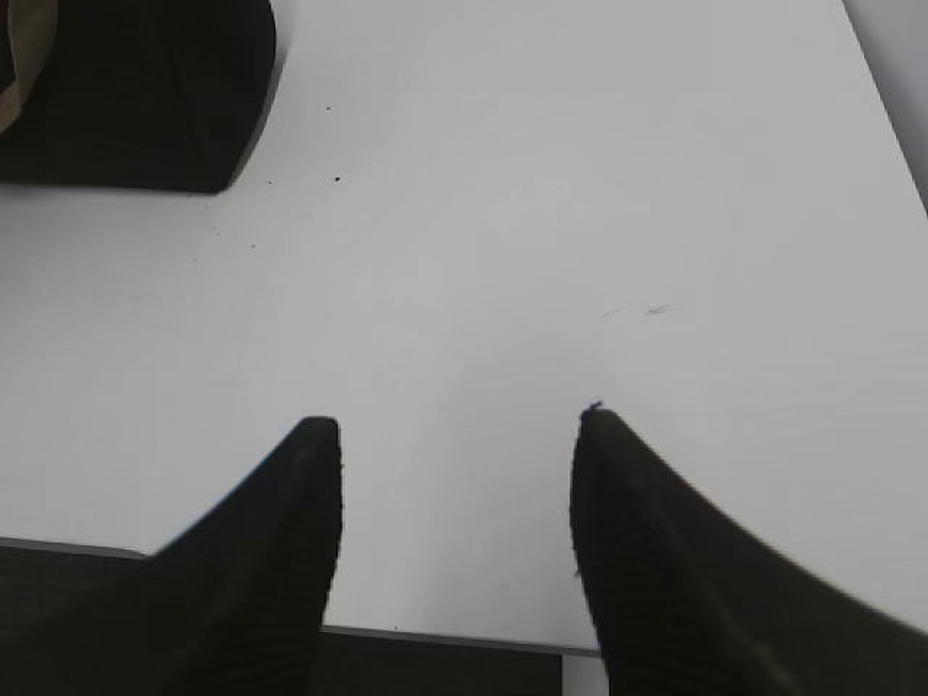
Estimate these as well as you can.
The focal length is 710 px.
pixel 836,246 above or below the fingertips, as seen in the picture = Above
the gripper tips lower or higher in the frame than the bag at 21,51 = Lower
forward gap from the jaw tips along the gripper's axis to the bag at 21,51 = 10 in
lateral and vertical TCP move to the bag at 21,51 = Left 8 in; up 2 in
